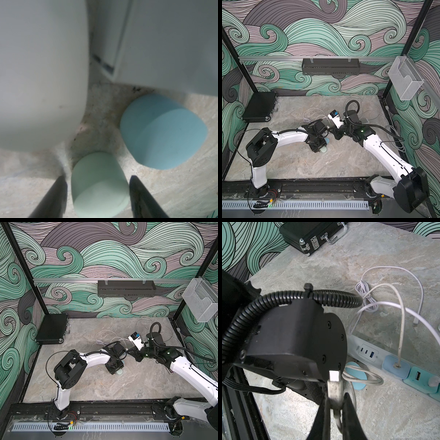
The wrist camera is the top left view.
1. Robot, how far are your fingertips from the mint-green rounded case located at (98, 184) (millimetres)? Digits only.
23
